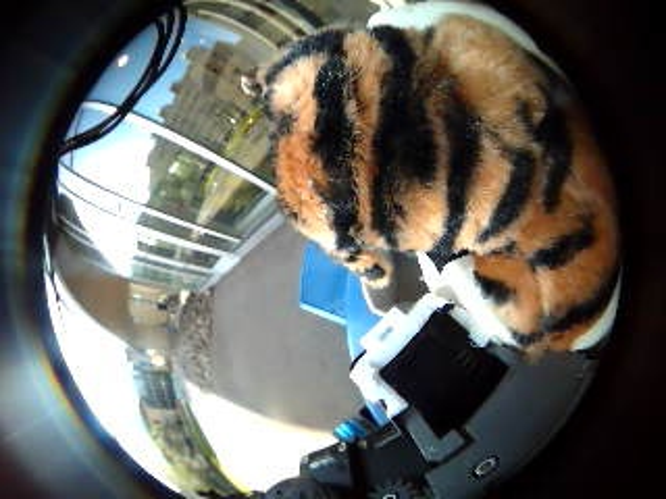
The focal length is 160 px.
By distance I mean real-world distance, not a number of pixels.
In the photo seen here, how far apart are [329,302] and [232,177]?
1498mm

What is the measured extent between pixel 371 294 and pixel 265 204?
186.9cm

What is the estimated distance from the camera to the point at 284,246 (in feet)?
6.029

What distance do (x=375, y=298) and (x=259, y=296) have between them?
2042 millimetres

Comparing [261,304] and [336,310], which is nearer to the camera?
[336,310]

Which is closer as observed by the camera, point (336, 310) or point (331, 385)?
point (336, 310)

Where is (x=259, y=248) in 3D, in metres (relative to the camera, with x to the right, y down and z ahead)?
(-1.047, 0.052, 2.193)

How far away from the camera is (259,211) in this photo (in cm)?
185.1

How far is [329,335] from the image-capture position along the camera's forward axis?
119.9cm

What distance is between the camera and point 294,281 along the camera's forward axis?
158.8 centimetres

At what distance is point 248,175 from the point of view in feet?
4.376

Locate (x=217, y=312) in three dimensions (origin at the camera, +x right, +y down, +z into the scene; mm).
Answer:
(-2369, 1428, 2692)

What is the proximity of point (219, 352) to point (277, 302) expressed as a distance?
2353 millimetres

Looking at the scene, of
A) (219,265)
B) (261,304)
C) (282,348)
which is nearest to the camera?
(282,348)

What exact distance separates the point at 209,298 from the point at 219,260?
4.860 ft

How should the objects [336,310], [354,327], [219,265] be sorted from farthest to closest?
[219,265] → [336,310] → [354,327]

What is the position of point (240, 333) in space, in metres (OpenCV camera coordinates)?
(-1.368, 1.349, 1.986)

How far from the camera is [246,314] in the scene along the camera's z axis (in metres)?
1.983

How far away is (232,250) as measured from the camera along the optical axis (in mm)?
2343

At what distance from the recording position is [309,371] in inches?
47.19

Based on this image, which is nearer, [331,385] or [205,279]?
[331,385]

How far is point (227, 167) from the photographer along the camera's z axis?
1193mm

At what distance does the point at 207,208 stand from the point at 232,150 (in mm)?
859
